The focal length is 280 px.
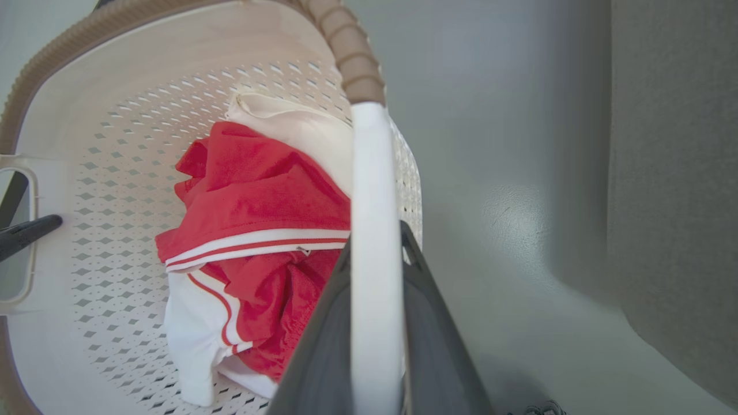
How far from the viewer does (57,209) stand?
0.626 feet

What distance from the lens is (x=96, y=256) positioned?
8.40 inches

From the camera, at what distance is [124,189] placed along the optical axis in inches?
8.81

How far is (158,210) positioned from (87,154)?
64 mm

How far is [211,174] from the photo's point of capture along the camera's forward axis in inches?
7.04

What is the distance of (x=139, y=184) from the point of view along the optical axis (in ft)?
0.755

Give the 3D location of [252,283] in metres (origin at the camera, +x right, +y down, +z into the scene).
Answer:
(-0.068, 0.045, 0.163)

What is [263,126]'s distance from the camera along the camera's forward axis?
18.3 cm

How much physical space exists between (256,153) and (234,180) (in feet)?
0.072

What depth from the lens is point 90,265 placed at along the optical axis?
0.690ft

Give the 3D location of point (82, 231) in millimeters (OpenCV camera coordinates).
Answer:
(-219, 19, 205)

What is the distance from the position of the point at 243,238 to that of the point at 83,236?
157 mm

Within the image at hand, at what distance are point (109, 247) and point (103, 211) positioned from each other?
0.029m

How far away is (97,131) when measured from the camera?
7.69 inches

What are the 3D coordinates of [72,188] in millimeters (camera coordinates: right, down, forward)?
(-219, -14, 197)

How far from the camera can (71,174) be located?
195mm

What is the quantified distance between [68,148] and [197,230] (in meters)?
0.123
